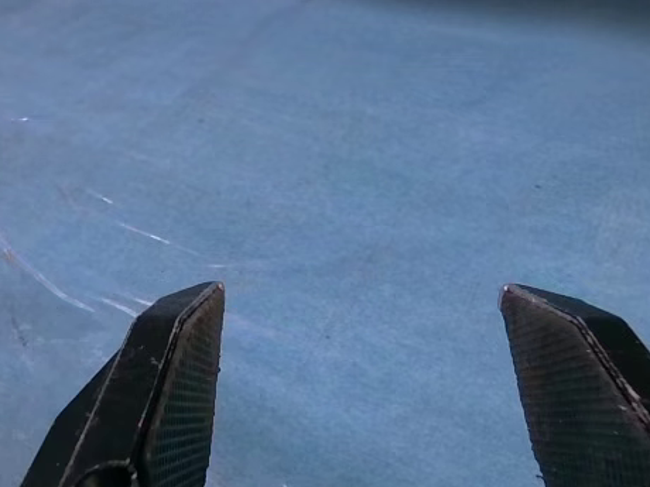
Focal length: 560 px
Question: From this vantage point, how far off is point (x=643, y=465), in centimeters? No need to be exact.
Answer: It's 6 cm away.

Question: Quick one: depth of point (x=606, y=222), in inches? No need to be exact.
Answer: About 8 in.

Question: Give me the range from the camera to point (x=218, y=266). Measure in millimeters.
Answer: Around 211 mm.

